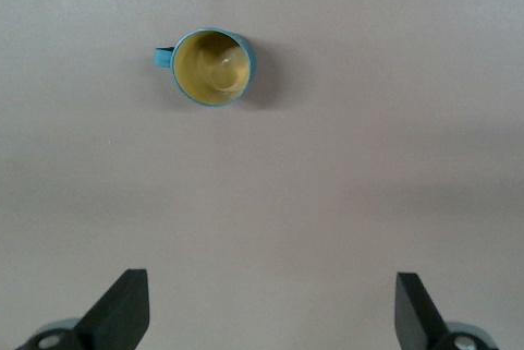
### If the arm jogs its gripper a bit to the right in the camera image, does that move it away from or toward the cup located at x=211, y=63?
away from

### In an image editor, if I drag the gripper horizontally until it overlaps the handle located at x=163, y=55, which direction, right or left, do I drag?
left

